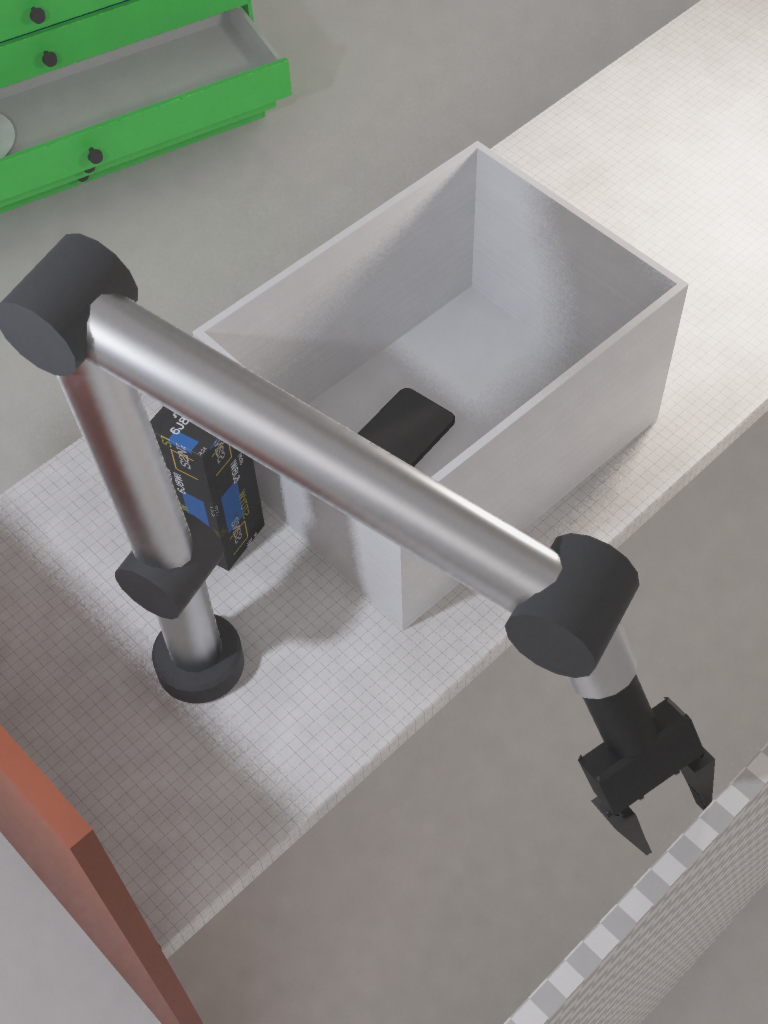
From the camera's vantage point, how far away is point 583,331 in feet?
5.008

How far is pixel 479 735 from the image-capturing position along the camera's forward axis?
201.3 centimetres

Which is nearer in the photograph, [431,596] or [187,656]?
[187,656]

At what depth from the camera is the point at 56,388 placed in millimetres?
2411

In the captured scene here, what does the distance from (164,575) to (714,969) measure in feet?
3.507

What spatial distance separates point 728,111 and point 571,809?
3.289 ft

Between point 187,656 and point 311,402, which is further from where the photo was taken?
point 311,402

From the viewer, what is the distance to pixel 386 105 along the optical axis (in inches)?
110.94

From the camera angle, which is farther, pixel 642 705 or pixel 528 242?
pixel 528 242

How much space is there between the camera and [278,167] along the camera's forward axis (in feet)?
8.924

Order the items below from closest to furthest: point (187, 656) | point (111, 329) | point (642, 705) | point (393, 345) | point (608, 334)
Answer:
point (111, 329) → point (642, 705) → point (187, 656) → point (608, 334) → point (393, 345)

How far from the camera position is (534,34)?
9.634 feet

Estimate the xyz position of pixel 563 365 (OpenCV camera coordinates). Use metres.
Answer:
(0.211, -0.172, 1.576)

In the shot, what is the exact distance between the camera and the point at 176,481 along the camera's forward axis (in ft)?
4.374

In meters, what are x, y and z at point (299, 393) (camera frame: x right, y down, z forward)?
(-0.096, -0.135, 1.526)

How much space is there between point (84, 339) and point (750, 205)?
1083 millimetres

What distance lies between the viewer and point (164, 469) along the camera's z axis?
3.588 feet

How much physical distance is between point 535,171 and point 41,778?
112.1 centimetres

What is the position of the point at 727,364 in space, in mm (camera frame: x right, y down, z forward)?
(403, -173, 1574)

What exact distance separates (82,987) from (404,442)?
89.9 cm

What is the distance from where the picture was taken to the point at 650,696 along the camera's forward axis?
2041mm

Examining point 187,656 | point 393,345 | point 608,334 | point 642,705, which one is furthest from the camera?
point 393,345

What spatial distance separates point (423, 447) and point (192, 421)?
1.955 feet
